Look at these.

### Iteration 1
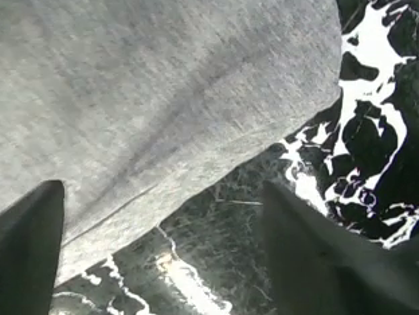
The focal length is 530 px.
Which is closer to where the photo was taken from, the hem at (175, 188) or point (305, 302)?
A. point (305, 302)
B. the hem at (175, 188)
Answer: A. point (305, 302)
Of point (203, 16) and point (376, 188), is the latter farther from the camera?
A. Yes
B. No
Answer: A. Yes

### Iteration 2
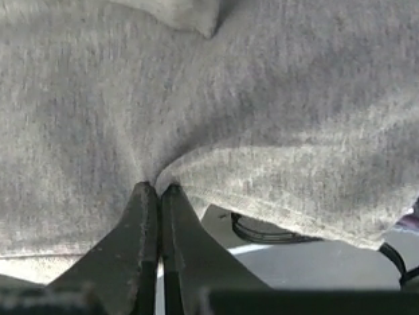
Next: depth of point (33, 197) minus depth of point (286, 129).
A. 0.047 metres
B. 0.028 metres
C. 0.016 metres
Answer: B. 0.028 metres

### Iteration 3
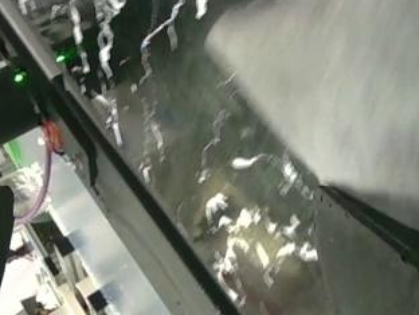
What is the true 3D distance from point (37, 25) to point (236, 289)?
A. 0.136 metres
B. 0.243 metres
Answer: B. 0.243 metres
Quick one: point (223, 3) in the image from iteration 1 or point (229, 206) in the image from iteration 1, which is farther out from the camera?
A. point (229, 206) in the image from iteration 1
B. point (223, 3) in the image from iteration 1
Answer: A. point (229, 206) in the image from iteration 1
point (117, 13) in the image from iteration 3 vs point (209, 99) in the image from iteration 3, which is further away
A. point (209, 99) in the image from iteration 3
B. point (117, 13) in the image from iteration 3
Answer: B. point (117, 13) in the image from iteration 3
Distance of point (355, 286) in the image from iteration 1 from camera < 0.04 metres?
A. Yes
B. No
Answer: B. No
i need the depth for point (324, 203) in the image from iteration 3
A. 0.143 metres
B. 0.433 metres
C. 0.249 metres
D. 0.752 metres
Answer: A. 0.143 metres
